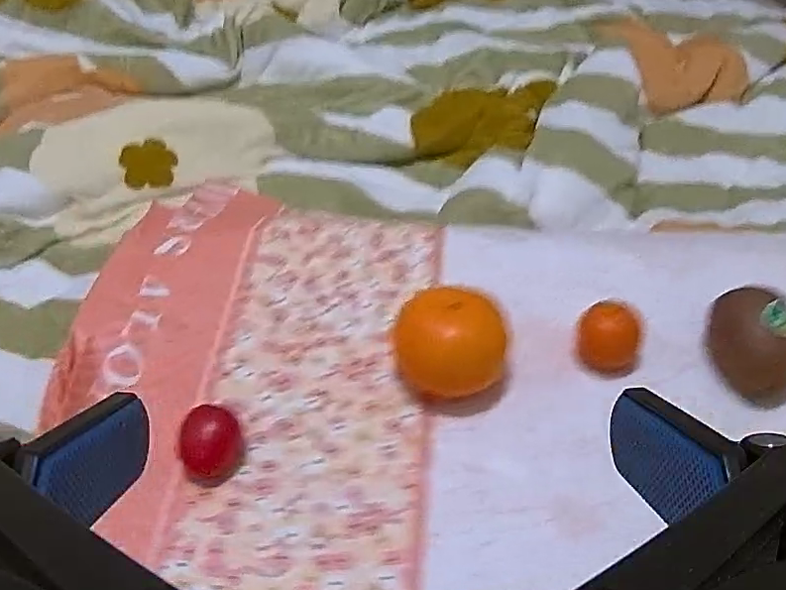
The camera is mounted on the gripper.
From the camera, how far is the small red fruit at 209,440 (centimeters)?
Around 31.5 centimeters.

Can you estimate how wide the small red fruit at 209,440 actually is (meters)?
The small red fruit at 209,440: about 0.031 meters.

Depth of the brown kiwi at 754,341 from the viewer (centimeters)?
About 33.9 centimeters from the camera.

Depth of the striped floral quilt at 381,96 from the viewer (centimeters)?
90.5 centimeters from the camera.

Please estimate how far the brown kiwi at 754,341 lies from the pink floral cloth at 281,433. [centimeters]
Roughly 24.0 centimeters.

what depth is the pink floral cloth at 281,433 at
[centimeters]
It's about 34.2 centimeters away.

